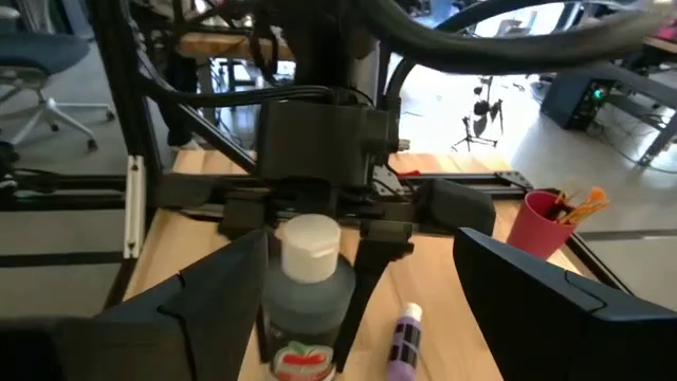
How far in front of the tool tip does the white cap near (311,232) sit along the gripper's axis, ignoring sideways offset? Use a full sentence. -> To be level with the white cap near (311,232), the gripper must still advance 4.4 centimetres.
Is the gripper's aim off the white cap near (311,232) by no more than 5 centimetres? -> Yes.
